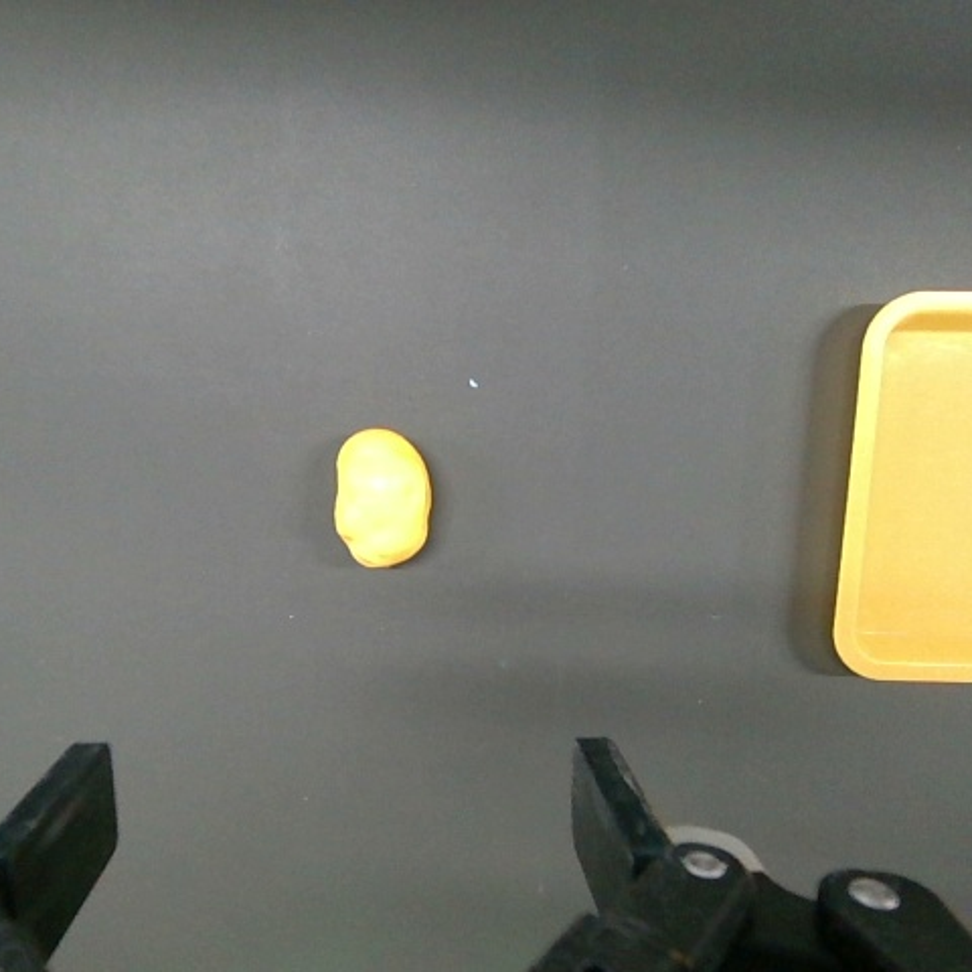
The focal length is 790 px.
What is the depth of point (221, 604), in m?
0.582
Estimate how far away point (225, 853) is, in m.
0.612
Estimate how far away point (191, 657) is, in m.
0.589
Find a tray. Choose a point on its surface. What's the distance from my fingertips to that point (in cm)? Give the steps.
Where the fingertips would meet: pixel (345, 791), depth ≈ 16.4 cm
Tray: pixel (934, 509), depth ≈ 54.5 cm
Ahead = object depth − fingertip depth = 54.5 − 16.4 = 38.1 cm
Right of the fingertips ≈ 38.8 cm
Down from the fingertips ≈ -5.2 cm
Straight-line distance = √(ahead² + right² + down²) = √(38.1² + 38.8² + (-5.2)²) = 54.6 cm
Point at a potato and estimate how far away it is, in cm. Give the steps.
Pixel: (383, 499)
Opposite edges: (382, 428), (382, 568)
Span in pixels = 568 − 428 = 140 px
True span ≈ 9.3 cm
Distance from the camera = focal length × true span ÷ span in pixels = 790 × 9.3 ÷ 140 = 52.5 cm
